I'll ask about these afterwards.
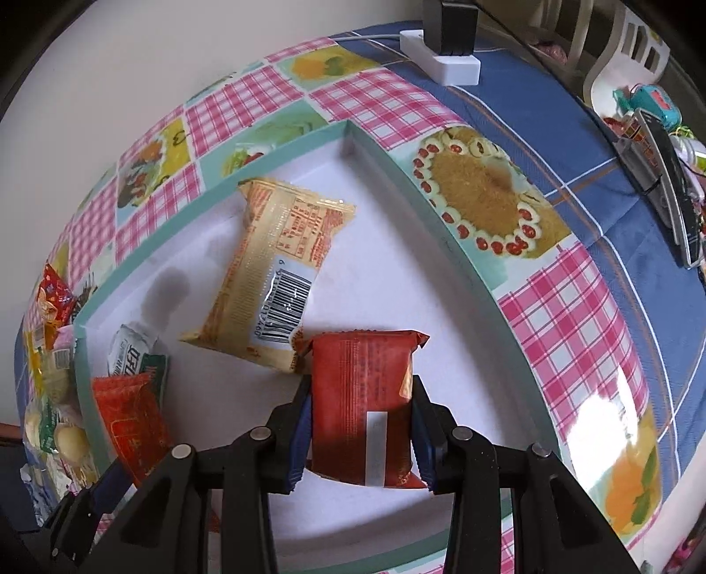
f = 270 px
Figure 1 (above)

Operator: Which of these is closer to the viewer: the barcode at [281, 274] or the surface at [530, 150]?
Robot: barcode at [281, 274]
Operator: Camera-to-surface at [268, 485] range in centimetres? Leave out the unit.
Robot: 6.2
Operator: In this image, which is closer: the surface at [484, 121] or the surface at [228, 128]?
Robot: surface at [484, 121]
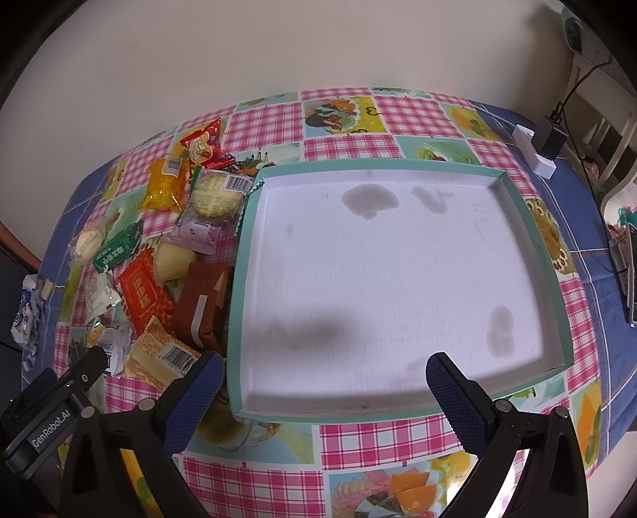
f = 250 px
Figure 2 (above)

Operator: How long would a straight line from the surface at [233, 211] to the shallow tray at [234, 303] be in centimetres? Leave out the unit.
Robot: 8.2
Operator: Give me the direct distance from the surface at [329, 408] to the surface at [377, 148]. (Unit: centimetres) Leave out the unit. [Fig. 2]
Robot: 29.7
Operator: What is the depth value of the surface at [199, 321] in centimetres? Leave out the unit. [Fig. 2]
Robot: 17.7
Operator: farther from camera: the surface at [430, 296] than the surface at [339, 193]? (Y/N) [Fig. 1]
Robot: N.
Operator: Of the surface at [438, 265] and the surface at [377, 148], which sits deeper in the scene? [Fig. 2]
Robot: surface at [377, 148]
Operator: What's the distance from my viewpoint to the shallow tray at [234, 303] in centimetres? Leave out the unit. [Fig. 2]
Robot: 17.8
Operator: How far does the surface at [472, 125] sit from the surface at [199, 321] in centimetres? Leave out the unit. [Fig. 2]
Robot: 48.8
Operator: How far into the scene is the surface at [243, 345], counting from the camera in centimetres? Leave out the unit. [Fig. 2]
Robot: 17.8
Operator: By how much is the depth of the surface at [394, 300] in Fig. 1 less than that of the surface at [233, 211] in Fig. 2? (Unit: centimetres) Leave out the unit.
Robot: 6.2
